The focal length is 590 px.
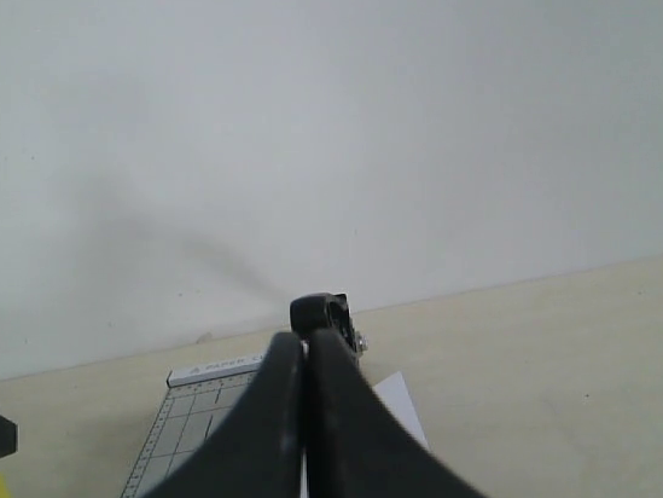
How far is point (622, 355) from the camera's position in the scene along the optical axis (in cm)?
53.6

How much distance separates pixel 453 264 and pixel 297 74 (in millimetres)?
278

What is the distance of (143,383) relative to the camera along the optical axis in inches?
26.77

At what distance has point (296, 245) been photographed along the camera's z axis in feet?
2.285

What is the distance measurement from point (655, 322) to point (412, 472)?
0.578m

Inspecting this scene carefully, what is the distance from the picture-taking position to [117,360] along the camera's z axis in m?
0.752

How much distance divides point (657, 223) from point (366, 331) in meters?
0.336

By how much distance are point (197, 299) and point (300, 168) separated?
8.26 inches

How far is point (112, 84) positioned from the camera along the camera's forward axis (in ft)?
2.097

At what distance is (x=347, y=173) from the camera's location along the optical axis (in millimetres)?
662

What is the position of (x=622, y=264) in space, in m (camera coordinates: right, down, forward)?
(0.327, 0.016, 0.690)

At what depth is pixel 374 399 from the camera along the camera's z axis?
0.091 meters

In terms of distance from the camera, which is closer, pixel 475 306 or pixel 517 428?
pixel 517 428

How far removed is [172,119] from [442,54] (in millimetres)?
300

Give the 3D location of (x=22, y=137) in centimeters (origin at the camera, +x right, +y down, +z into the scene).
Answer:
(-35.4, -12.8, 66.7)

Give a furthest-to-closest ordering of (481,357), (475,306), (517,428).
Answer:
(475,306)
(481,357)
(517,428)

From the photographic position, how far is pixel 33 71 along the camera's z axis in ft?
2.099

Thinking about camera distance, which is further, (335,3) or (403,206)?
(403,206)

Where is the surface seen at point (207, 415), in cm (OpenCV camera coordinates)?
(-10.8, 14.4, 52.5)

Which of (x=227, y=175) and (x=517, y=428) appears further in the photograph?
(x=227, y=175)

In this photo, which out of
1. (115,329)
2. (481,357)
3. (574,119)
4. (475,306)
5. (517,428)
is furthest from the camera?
(115,329)

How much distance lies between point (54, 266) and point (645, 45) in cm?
69.8

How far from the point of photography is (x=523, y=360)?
56.0cm
